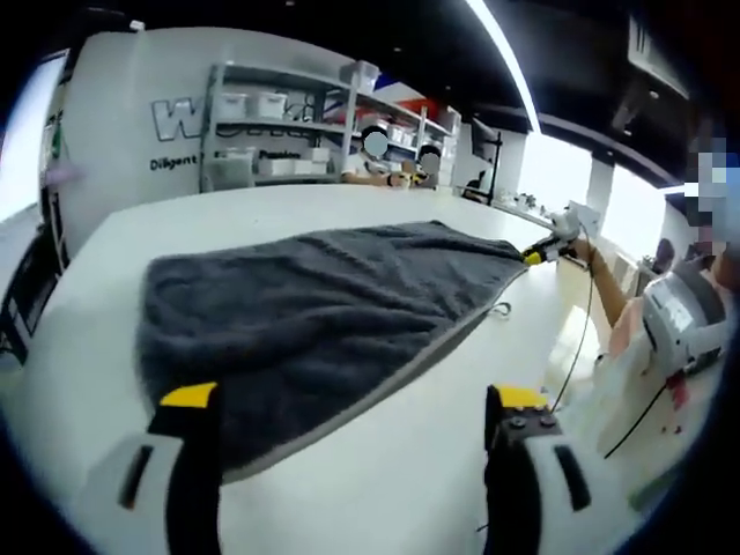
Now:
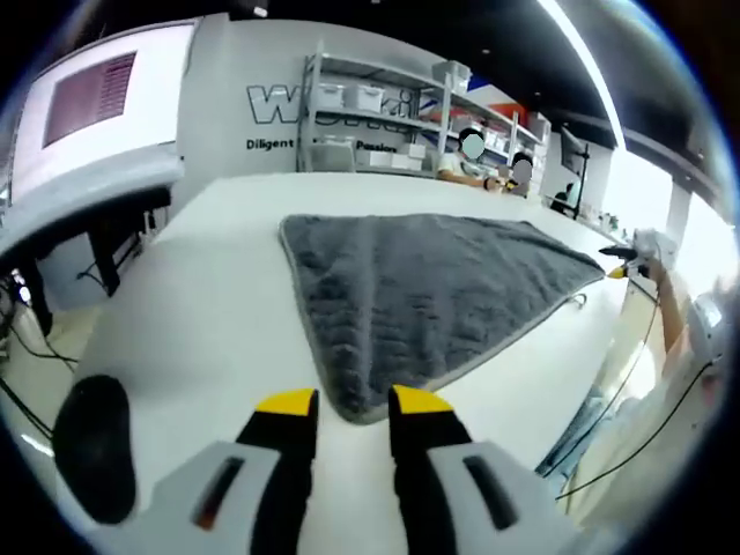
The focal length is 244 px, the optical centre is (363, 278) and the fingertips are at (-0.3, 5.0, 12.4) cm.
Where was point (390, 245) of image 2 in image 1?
[256, 287]
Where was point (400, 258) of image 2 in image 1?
[266, 303]
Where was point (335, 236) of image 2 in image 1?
[194, 282]
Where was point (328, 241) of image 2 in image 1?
[185, 290]
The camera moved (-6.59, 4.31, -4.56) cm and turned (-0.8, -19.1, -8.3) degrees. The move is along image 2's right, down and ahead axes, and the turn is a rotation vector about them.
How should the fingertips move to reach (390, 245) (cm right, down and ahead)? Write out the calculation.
Same point in image 1: (256, 287)
Lens distortion: too large to triangulate
Estimated depth ≈ 31.9 cm
Right of the camera = (x − centre x) × depth / focal length = (390 − 363) × 31.9 / 244 = 3.5 cm
Down from the camera = (y − centre y) × depth / focal length = (245 − 278) × 31.9 / 244 = -4.3 cm
Offset = (right, down, depth) − fingertips = (3.5, -4.3, 31.9) − (-0.3, 5.0, 12.4) = (3.8, -9.3, 19.5) cm
Is that point where the fingertips would close? no
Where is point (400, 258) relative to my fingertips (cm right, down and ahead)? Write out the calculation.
Same point in image 1: (266, 303)
Lens distortion: too large to triangulate
Estimated depth ≈ 29.3 cm
Right of the camera = (x − centre x) × depth / focal length = (400 − 363) × 29.3 / 244 = 4.4 cm
Down from the camera = (y − centre y) × depth / focal length = (258 − 278) × 29.3 / 244 = -2.4 cm
Offset = (right, down, depth) − fingertips = (4.4, -2.4, 29.3) − (-0.3, 5.0, 12.4) = (4.7, -7.4, 16.9) cm
Is that point where the fingertips would close? no
